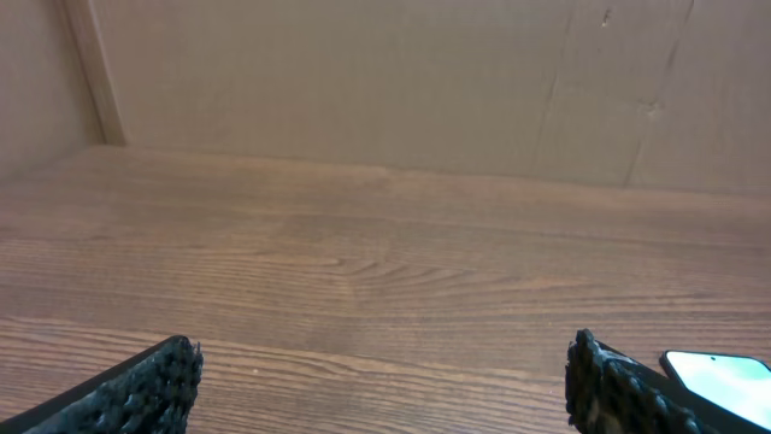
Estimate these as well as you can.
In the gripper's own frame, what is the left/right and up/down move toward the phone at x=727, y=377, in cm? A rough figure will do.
25 cm right, 16 cm down
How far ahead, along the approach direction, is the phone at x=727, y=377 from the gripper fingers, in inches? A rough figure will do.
5 in
